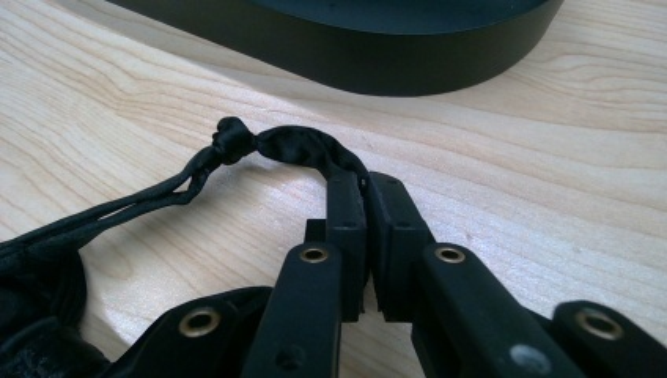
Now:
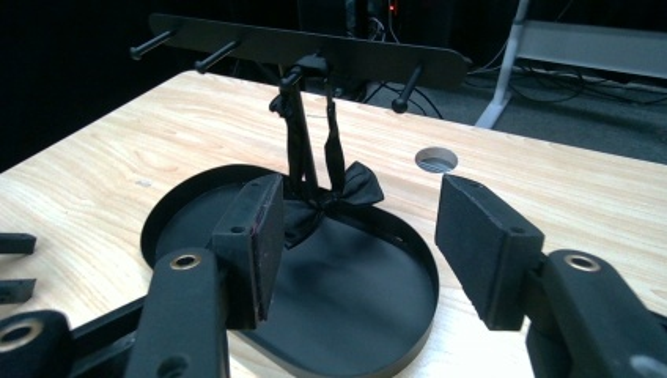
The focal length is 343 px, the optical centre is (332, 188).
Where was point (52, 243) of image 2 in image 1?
out of view
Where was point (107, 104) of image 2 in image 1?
out of view
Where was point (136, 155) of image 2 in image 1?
out of view
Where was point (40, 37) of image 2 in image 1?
out of view
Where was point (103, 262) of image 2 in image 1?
out of view
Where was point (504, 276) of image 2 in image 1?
on the gripper
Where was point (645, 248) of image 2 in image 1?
out of view
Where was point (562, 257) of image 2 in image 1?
on the gripper
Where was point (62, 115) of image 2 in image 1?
out of view
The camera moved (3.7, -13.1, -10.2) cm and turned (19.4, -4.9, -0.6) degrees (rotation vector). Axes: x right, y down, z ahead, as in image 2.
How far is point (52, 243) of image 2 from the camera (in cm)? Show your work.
Same point in image 1: out of view, so can't triangulate
Depth by eye ~ 38.0 cm
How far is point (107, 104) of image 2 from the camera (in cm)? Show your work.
Same point in image 1: out of view, so can't triangulate
Depth by eye ~ 110.8 cm
